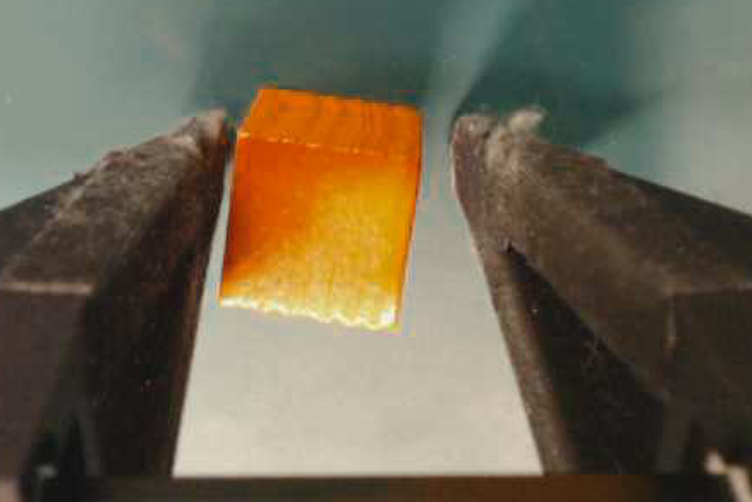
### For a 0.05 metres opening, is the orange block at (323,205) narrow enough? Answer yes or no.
yes

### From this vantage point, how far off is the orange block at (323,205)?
around 0.147 metres

